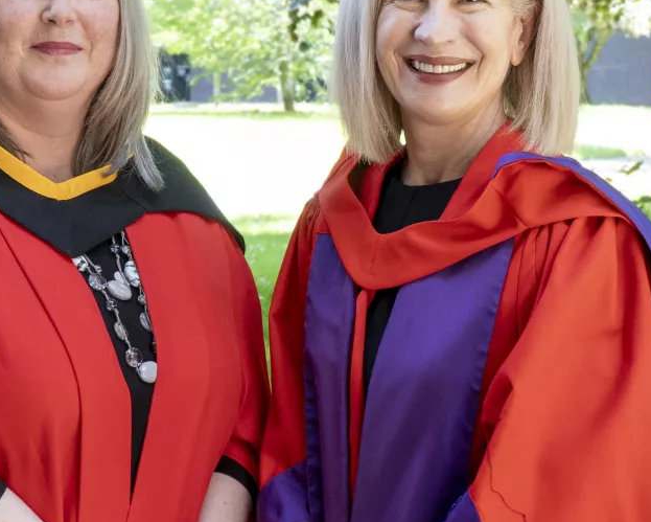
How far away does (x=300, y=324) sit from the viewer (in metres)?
2.37

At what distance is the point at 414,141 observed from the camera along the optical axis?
2.26m

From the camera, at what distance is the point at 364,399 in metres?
2.10

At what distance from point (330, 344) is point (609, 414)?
1.73 ft

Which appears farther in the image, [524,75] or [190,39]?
[190,39]

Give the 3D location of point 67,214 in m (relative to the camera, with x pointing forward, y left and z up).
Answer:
(2.20, 0.48, 0.09)

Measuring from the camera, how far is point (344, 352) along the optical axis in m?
2.12

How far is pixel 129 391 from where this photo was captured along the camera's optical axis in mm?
2140

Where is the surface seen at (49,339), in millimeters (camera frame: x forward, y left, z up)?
(2046, 479, -136)

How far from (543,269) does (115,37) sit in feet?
3.20

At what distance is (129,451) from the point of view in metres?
2.13

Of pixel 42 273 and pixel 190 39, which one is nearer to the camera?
pixel 42 273

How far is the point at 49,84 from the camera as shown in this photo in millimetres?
2197

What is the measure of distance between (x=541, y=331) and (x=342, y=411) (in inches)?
17.0

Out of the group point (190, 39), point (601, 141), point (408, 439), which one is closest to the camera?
point (408, 439)

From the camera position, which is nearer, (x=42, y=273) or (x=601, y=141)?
(x=42, y=273)

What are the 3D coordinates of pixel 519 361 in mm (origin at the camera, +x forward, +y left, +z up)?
(1848, -299, -155)

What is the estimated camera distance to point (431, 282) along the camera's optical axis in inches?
80.1

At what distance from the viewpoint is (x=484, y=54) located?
6.84 feet

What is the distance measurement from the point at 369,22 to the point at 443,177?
0.32 m

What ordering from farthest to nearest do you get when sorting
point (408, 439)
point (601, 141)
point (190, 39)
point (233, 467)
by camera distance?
point (190, 39) > point (601, 141) > point (233, 467) > point (408, 439)

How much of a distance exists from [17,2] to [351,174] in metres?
0.72

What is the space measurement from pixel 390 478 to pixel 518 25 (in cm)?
84
